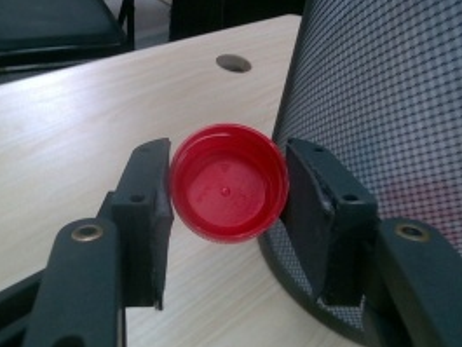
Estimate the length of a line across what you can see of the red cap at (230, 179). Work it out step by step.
Real size ~ 2.9 cm
Edge pixels: (230, 124), (230, 241)
Size in the image = 241 - 124 = 117 px
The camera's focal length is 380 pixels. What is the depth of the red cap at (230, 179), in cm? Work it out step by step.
Distance from the camera = focal length * real size / size in the image = 380 * 2.9 / 117 = 9.4 cm
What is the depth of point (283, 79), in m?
0.498
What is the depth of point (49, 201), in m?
0.296
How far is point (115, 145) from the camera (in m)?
0.356
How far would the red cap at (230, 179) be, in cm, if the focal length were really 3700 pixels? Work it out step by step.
Distance from the camera = focal length * real size / size in the image = 3700 * 2.9 / 117 = 91.7 cm
